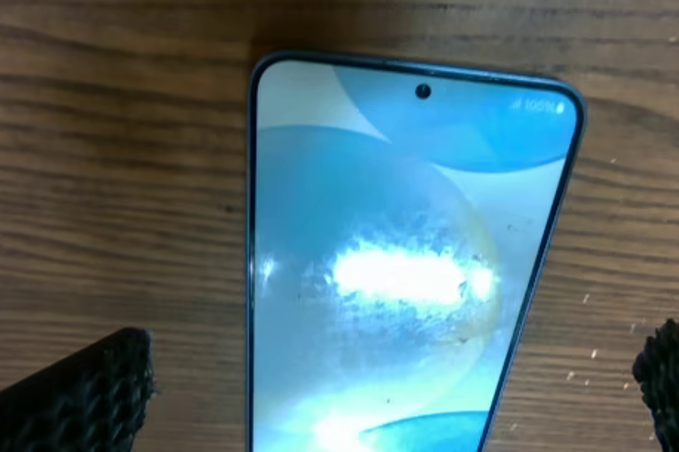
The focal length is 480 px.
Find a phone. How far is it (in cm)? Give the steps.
Position in the image: (409, 154)
Opposite edges: (248, 251), (544, 251)
Span in pixels = 544 − 248 = 296 px
Real span ≈ 7.6 cm
Distance from the camera = focal length × real span ÷ span in pixels = 480 × 7.6 ÷ 296 = 12.3 cm
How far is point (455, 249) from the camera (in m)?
0.124
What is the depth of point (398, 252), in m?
0.124
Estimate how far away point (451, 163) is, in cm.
11.4
